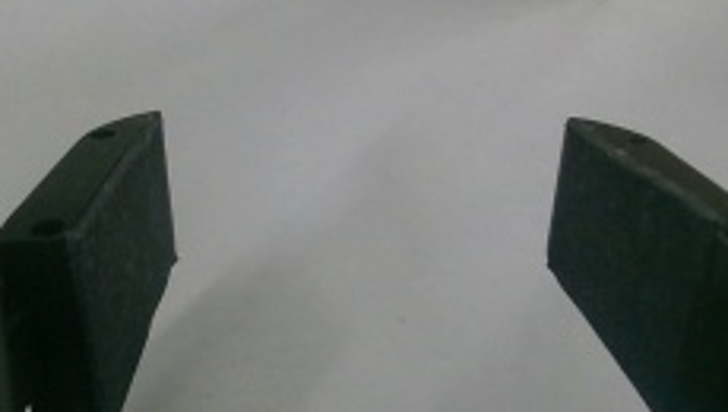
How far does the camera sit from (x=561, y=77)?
177 mm

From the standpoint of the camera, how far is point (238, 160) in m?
0.149

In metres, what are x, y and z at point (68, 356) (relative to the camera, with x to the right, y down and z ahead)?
(-0.033, 0.017, 0.074)

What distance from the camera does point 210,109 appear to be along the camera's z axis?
0.153 m

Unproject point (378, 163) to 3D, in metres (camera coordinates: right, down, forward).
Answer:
(0.003, -0.010, 0.155)

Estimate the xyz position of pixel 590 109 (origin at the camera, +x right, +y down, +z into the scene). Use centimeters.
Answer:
(5.6, -2.4, 17.4)

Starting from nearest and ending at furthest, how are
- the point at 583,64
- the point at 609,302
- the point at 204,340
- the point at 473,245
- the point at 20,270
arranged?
the point at 20,270
the point at 609,302
the point at 204,340
the point at 473,245
the point at 583,64

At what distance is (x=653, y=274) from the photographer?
8.5 centimetres

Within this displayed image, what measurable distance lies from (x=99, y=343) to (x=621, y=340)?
0.213 feet

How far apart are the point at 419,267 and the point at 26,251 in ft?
0.289

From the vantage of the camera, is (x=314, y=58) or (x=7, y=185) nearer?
(x=7, y=185)

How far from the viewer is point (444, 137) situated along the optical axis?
6.36 inches

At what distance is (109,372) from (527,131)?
4.64 inches

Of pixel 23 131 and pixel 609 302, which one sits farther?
pixel 23 131

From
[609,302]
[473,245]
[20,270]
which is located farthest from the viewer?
[473,245]

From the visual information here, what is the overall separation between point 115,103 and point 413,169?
6.8 cm

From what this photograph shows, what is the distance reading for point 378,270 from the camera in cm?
14.3

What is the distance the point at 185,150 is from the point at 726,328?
0.353 ft

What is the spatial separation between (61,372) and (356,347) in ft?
0.223

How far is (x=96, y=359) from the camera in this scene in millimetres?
75

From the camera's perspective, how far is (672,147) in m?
0.173

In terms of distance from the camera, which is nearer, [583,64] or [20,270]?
[20,270]

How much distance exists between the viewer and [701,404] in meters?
0.082
